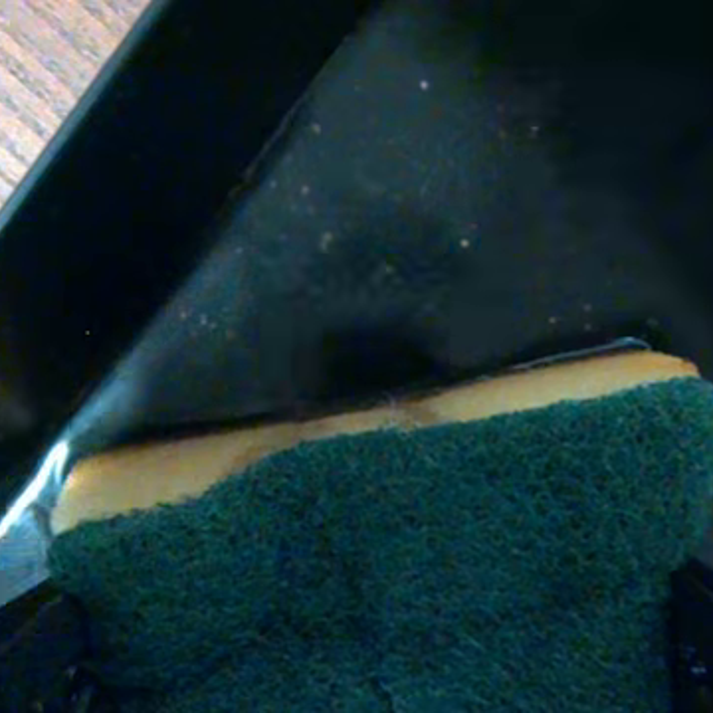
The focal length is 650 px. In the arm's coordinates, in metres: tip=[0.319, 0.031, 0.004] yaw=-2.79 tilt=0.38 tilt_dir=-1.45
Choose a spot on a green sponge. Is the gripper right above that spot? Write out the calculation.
Green sponge: pixel (414, 571)
Where the gripper would land: (384, 584)
Offset right in the picture: about 0.003 m
Offset up in the picture: about 0.010 m
Picture right, in the arm's axes = (cos(yaw), sin(yaw)) = (cos(-2.79), sin(-2.79)) = (-0.939, -0.344)
Picture up, in the arm's axes = (-sin(yaw), cos(yaw)) = (0.344, -0.939)
Move = offset right * picture right + offset up * picture up = 0.003 * (-0.939, -0.344) + 0.010 * (0.344, -0.939) = (0.001, -0.010) m
Goal = tip + move = (0.319, 0.031) + (0.001, -0.010) = (0.320, 0.021) m
Distance to move = sqrt(0.001^2 + (-0.010)^2) = 0.010 m
Lined up (within 0.02 m)? 0.010 < 0.02, so yes
